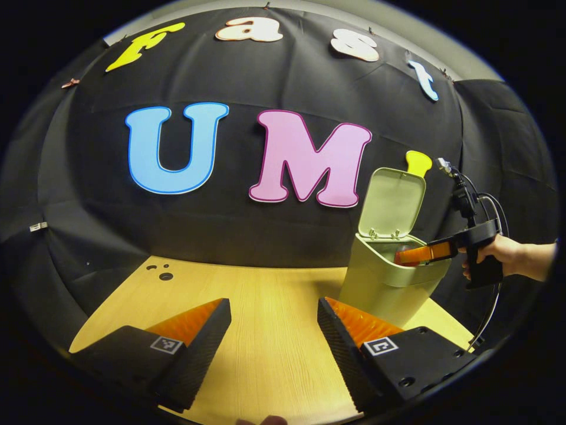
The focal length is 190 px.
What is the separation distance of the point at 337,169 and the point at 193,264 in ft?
2.014

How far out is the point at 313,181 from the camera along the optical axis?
0.540m

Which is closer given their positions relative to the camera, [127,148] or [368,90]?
[127,148]

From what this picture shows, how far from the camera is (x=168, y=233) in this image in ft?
1.706

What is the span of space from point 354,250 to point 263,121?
44.2cm

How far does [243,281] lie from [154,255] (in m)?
0.348

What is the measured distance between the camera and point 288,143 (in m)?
0.486

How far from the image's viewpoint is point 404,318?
1.025ft

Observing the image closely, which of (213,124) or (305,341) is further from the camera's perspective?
(213,124)

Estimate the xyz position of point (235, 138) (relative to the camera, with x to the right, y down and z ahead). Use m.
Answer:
(-0.124, -0.225, 0.457)

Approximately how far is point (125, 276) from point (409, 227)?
1.021m

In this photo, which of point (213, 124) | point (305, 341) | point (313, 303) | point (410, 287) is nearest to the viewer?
point (410, 287)

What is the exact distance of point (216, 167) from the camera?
47.5 cm

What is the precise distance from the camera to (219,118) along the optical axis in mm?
424

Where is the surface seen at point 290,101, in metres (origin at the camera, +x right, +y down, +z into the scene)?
(0.024, -0.351, 0.444)

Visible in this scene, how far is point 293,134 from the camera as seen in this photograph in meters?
0.480

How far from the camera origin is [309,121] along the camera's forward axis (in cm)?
47.4

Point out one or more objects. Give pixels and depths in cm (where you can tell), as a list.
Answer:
- bin (385,283): 27.8 cm
- trailing cable (487,319)
- light wooden table (261,289): 53.9 cm
